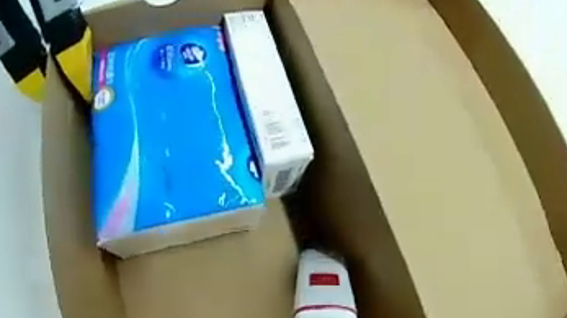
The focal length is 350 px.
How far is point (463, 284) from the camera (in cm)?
15.7
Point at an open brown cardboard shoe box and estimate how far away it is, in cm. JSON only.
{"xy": [510, 154], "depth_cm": 22.3}
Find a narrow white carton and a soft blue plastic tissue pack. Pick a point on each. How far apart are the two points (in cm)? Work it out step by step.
Narrow white carton: pixel (268, 100), depth ≈ 19.2 cm
Soft blue plastic tissue pack: pixel (170, 137), depth ≈ 17.9 cm
Gap in the image plane ≈ 5.8 cm
Depth gap = 19.2 - 17.9 = 1.3 cm
Distance = sqrt(gap in the image plane^2 + depth gap^2) = sqrt(5.8^2 + 1.3^2) = 5.9 cm
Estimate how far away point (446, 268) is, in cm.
15.6
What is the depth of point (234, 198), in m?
0.179
